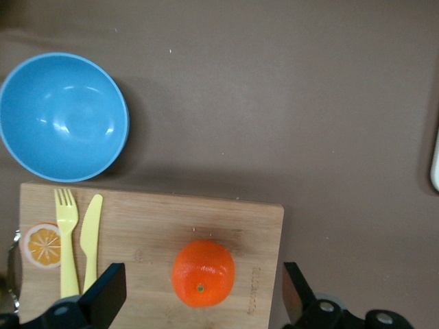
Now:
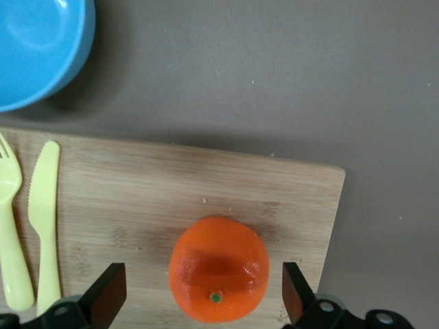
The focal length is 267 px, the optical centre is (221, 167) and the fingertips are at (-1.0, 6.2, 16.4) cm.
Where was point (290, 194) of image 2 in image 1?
[249, 224]
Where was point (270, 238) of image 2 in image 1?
[238, 253]
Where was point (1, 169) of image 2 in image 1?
[67, 212]
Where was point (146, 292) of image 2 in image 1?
[155, 294]
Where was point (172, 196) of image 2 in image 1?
[173, 227]
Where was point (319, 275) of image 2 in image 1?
[274, 279]
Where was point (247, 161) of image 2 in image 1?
[220, 203]
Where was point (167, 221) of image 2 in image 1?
[170, 243]
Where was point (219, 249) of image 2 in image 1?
[201, 259]
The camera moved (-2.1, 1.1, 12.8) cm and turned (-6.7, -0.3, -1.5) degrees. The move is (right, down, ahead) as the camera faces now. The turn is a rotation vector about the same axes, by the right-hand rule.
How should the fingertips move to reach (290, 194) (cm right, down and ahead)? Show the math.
In image 1: (249, 224)
Lens distortion: small
Corrected for the turn = (249, 224) rotated by (6.7, 0.3, 1.5) degrees = (249, 193)
Shift in x = 249 - 290 = -41 px
Pixels from centre = 249 - 221 = 28 px
Depth = (focal length * move right - pixels from centre * move ahead) / shift = (267 * (-2.1) - 28 * 12.8) / (-41) = (-560.7 - 358.4) / (-41) = -919.1 / (-41) = 22.4 cm
Right of the camera = (x - centre x) * depth / focal length = (290 - 221) * 22.4 / 267 = 5.8 cm
Down from the camera = (y - centre y) * depth / focal length = (194 - 167) * 22.4 / 267 = 2.3 cm
Offset = (right, down, depth) - fingertips = (5.8, 2.3, 22.4) - (-1.0, 6.2, 16.4) = (6.8, -3.9, 6.0) cm
Between the fingers? no
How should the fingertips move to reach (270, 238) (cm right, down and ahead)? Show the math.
In image 1: (238, 253)
Lens distortion: small
Corrected for the turn = (238, 253) rotated by (6.7, 0.3, 1.5) degrees = (237, 220)
Shift in x = 237 - 270 = -33 px
Pixels from centre = 237 - 221 = 16 px
Depth = (focal length * move right - pixels from centre * move ahead) / shift = (267 * (-2.1) - 16 * 12.8) / (-33) = (-560.7 - 204.8) / (-33) = -765.5 / (-33) = 23.2 cm
Right of the camera = (x - centre x) * depth / focal length = (270 - 221) * 23.2 / 267 = 4.3 cm
Down from the camera = (y - centre y) * depth / focal length = (238 - 167) * 23.2 / 267 = 6.2 cm
Offset = (right, down, depth) - fingertips = (4.3, 6.2, 23.2) - (-1.0, 6.2, 16.4) = (5.3, 0.0, 6.8) cm
Between the fingers? no
